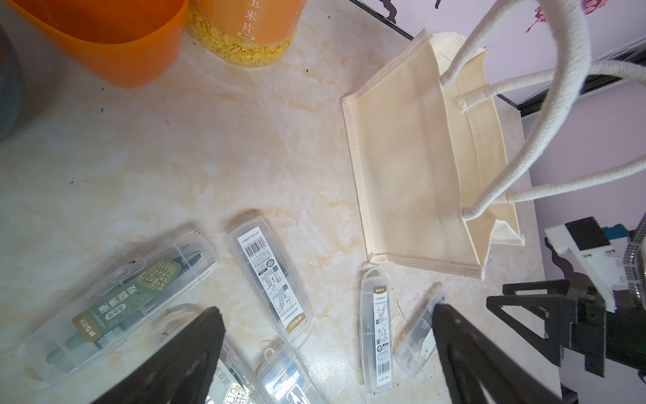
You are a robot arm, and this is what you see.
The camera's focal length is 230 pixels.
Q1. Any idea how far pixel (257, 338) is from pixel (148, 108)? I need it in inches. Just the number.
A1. 9.8

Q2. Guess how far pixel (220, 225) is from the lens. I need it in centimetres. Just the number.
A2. 24.1

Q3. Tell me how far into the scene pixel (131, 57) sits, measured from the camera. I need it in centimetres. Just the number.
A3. 17.9

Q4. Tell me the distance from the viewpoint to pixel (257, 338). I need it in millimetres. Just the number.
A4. 240

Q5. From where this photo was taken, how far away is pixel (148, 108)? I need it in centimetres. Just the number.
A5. 22.6

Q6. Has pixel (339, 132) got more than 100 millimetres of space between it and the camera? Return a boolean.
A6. True

